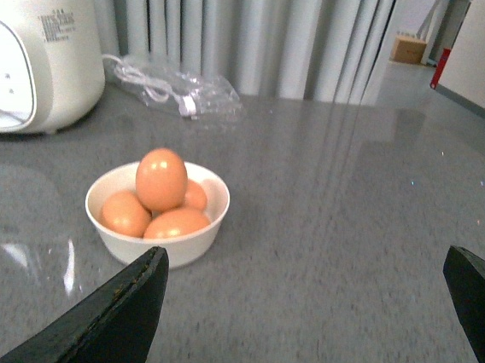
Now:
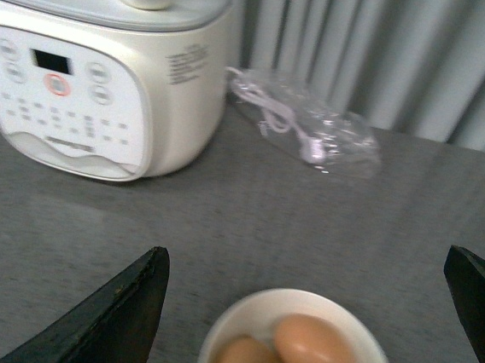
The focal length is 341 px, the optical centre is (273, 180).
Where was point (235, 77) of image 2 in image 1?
[116, 64]
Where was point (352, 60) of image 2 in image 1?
[211, 39]
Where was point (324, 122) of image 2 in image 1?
[190, 80]
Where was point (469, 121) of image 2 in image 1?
[316, 80]
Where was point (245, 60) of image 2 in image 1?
[123, 50]
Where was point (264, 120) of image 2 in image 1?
[146, 94]
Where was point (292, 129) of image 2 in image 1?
[170, 96]
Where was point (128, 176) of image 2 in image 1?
[20, 124]
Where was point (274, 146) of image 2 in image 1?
[156, 110]
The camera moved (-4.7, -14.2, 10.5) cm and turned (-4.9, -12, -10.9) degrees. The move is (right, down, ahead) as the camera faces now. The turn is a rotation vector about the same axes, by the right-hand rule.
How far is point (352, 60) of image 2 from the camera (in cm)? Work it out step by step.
Same point in image 1: (211, 39)
Lens distortion: small
With the camera's turn undone = (211, 39) rotated by (4.9, 12, 10.9) degrees = (313, 2)
Disparity in y = 2 − 60 = -58 px
Pixels from centre = 2 − 180 = -178 px
Depth = (focal length × move down − pixels from centre × move ahead) ÷ disparity = (341 × (-14.2) − (-178) × 10.5) ÷ (-58) = (-4842.2 − (-1869)) ÷ (-58) = -2973.2 ÷ (-58) = 51.3 cm
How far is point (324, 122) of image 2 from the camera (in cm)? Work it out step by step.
Same point in image 1: (190, 80)
Lens distortion: small
With the camera's turn undone = (190, 80) rotated by (4.9, 12, 10.9) degrees = (284, 43)
Disparity in y = 43 − 122 = -79 px
Pixels from centre = 43 − 180 = -137 px
Depth = (focal length × move down − pixels from centre × move ahead) ÷ disparity = (341 × (-14.2) − (-137) × 10.5) ÷ (-79) = (-4842.2 − (-1438.5)) ÷ (-79) = -3403.7 ÷ (-79) = 43.1 cm
